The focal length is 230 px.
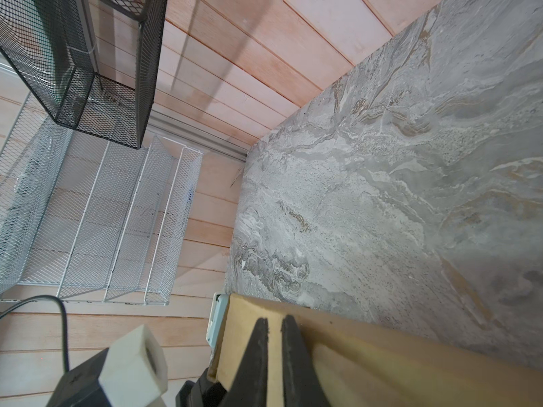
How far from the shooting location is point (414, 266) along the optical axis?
0.21 metres

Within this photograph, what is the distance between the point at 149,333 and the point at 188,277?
51.2 cm

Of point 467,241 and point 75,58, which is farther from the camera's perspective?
point 75,58

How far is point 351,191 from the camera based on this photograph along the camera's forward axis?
291mm

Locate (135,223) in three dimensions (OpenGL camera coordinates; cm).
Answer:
(-31.7, -4.2, -53.7)

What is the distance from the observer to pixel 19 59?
25.4 cm

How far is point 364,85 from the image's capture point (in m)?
0.31

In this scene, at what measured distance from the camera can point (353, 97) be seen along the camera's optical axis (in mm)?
328

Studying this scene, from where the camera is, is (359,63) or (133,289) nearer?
(359,63)

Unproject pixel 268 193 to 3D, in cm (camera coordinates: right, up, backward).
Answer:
(-0.8, 2.1, -49.1)

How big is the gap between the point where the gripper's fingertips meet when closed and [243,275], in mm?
427

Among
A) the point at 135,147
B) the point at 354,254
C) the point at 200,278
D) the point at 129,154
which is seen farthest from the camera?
the point at 200,278

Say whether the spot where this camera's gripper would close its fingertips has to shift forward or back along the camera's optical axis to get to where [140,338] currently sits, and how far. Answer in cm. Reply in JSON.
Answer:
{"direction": "forward", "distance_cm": 3.6}

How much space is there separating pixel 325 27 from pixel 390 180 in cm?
21.8

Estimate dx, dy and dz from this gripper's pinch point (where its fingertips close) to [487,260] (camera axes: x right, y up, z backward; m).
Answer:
(0.157, 0.010, -0.069)

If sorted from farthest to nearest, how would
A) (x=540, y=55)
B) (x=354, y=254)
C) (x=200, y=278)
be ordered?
(x=200, y=278), (x=354, y=254), (x=540, y=55)

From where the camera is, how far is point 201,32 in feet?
1.16

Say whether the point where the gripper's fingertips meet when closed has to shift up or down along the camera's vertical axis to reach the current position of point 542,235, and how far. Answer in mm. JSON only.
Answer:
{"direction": "up", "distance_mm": 29}

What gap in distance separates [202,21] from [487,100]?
0.36 metres

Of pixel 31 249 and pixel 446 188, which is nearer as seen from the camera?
pixel 446 188

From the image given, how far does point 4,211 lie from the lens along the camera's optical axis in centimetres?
41.9

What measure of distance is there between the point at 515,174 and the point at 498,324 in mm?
99

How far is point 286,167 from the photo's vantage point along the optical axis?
452 mm

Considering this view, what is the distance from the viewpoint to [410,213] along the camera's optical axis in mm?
220

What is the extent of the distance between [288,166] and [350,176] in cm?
16.7

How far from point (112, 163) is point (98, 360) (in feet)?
1.73

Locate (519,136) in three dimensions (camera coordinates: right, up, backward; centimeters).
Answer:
(18.2, 4.6, -16.4)
